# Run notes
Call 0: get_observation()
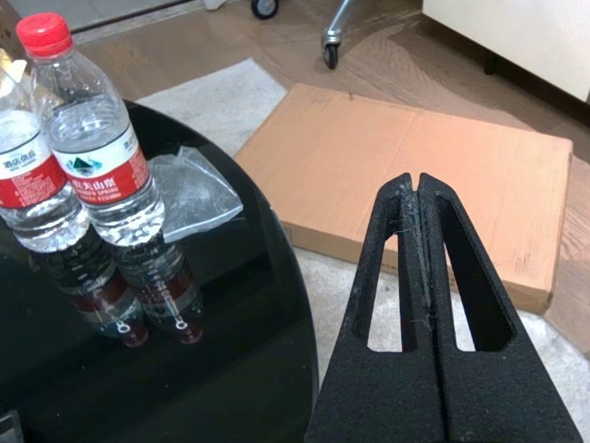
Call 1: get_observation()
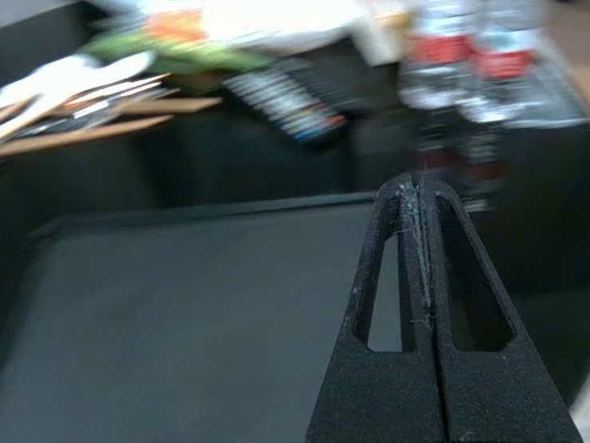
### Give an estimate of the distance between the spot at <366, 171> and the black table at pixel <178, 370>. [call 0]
30.9 inches

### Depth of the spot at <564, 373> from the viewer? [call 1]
13.7 inches

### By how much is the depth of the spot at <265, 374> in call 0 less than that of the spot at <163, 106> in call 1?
10.0 inches

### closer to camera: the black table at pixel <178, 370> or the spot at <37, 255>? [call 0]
The black table at pixel <178, 370>

